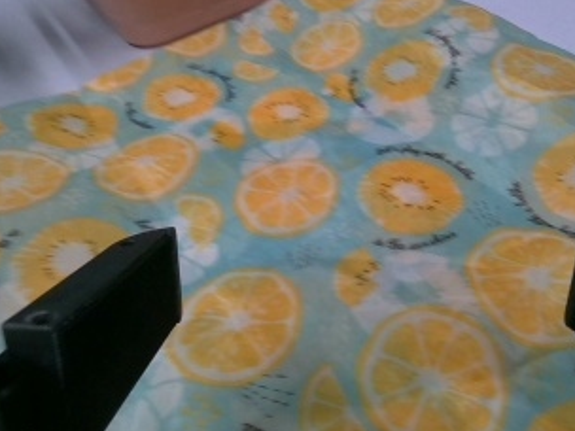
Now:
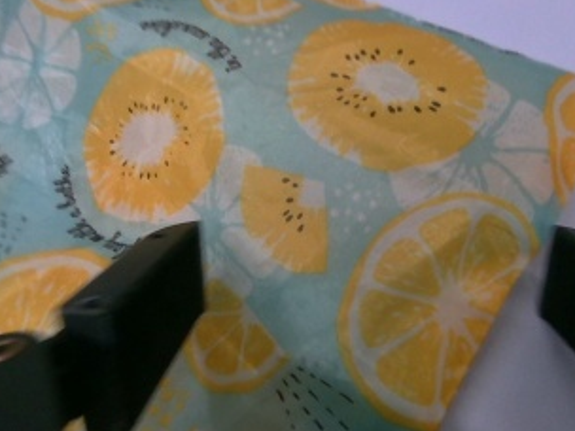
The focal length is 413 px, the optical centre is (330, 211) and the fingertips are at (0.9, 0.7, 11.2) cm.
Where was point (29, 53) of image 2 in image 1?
[486, 115]
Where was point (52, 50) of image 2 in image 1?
[509, 115]
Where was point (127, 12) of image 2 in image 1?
out of view
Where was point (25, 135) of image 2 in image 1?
[481, 159]
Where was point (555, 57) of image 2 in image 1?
out of view
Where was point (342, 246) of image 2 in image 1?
out of view
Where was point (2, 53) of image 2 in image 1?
[460, 112]
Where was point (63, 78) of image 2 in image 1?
[515, 132]
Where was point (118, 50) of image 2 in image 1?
[571, 122]
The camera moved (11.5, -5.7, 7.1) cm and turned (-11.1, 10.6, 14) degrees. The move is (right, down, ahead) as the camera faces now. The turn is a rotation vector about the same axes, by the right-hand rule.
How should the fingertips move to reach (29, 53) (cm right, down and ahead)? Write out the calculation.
Match in image 1: (486, 115)
Lens distortion: small
Corrected for the turn = (486, 115) rotated by (11.1, -10.6, -14) degrees = (374, 5)
Shift in x = 374 - 29 = 345 px
Pixels from centre = 374 - 330 = 44 px
Depth = (focal length × move right - pixels from centre × move ahead) / shift = (413 × 11.5 - 44 × 7.1) / 345 = (4749.5 - 312.4) / 345 = 4437.1 / 345 = 12.9 cm
Right of the camera = (x - centre x) × depth / focal length = (29 - 330) × 12.9 / 413 = -9.4 cm
Down from the camera = (y - centre y) × depth / focal length = (53 - 211) × 12.9 / 413 = -4.9 cm
Offset = (right, down, depth) - fingertips = (-9.4, -4.9, 12.9) - (0.9, 0.7, 11.2) = (-10.3, -5.6, 1.7) cm
Would the fingertips close on that exact spot? no
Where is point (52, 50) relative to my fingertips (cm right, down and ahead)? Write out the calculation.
Match in image 1: (509, 115)
Lens distortion: small
Corrected for the turn = (509, 115) rotated by (11.1, -10.6, -14) degrees = (396, 1)
Shift in x = 396 - 52 = 344 px
Pixels from centre = 396 - 330 = 66 px
Depth = (focal length × move right - pixels from centre × move ahead) / shift = (413 × 11.5 - 66 × 7.1) / 344 = (4749.5 - 468.6) / 344 = 4280.9 / 344 = 12.4 cm
Right of the camera ≈ -8.5 cm
Down from the camera ≈ -4.9 cm
Offset = (right, down, depth) - fingertips = (-8.5, -4.9, 12.4) - (0.9, 0.7, 11.2) = (-9.4, -5.6, 1.2) cm
Would the fingertips close on that exact spot? no
